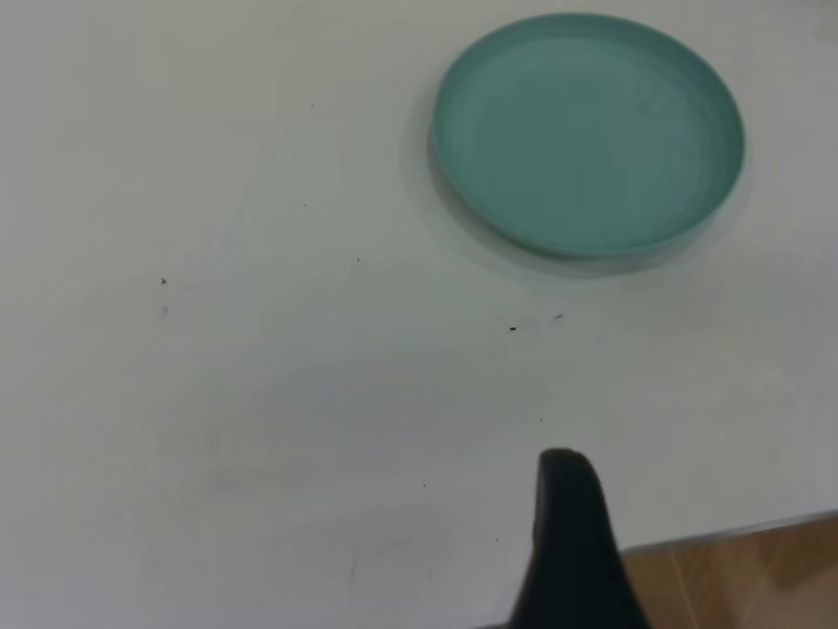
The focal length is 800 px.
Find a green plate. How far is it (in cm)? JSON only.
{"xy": [589, 136], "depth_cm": 53.3}
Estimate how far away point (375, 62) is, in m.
0.56
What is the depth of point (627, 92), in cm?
55.0
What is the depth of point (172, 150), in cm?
52.7
